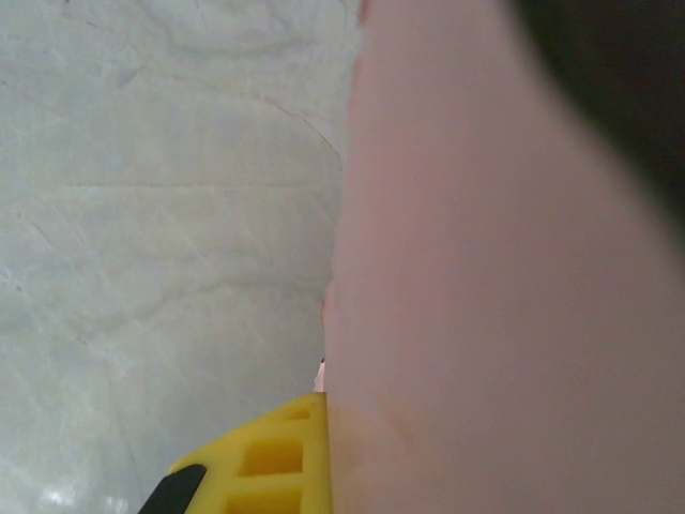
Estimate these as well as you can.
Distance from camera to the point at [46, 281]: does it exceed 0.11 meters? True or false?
true
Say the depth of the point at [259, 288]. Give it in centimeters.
roughly 19.1 centimeters
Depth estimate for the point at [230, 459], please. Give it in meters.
roughly 0.064 meters
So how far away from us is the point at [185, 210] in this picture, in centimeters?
roughly 18.5 centimeters
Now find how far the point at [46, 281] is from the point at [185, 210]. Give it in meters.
roughly 0.063 meters
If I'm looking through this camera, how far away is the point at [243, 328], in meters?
roughly 0.189 meters
